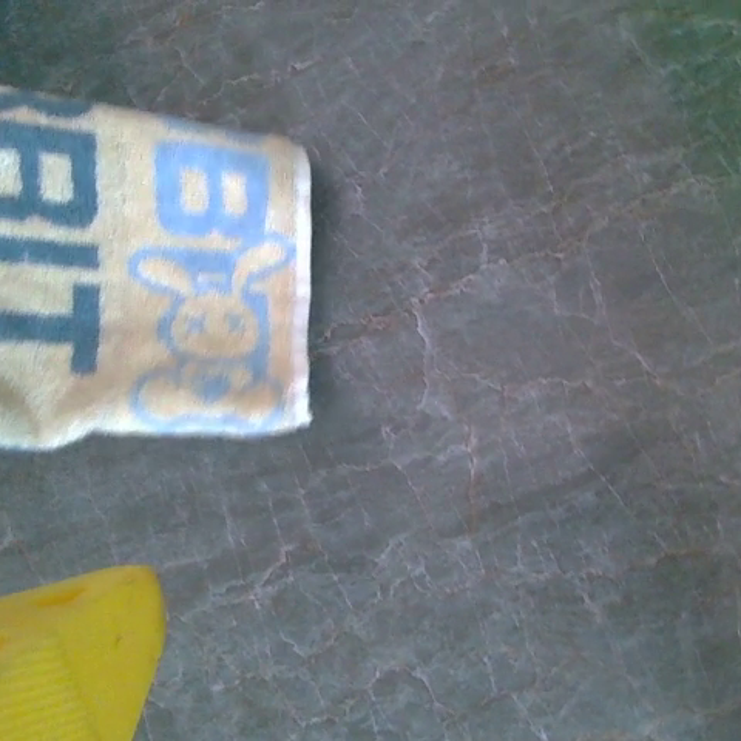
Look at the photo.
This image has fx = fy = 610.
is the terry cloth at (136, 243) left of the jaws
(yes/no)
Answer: yes
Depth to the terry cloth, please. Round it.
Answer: Maybe 23 centimeters.
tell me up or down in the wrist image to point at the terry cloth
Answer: Up, toward the terry cloth.
